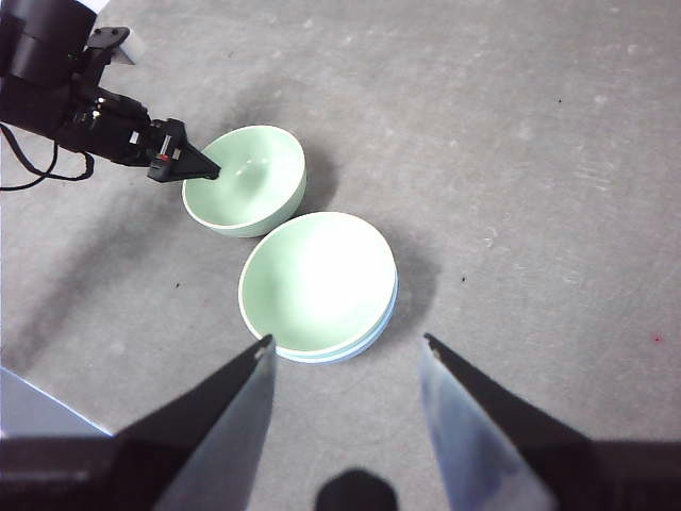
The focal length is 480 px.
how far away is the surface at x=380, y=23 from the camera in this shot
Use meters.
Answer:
About 0.658 m.
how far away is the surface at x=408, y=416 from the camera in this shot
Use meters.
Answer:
About 0.400 m.
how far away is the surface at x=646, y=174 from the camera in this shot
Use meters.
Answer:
About 0.455 m.
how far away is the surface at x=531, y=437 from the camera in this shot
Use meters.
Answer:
About 0.081 m.
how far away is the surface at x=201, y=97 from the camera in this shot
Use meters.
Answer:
About 0.667 m.
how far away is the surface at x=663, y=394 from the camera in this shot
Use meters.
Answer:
About 0.364 m.
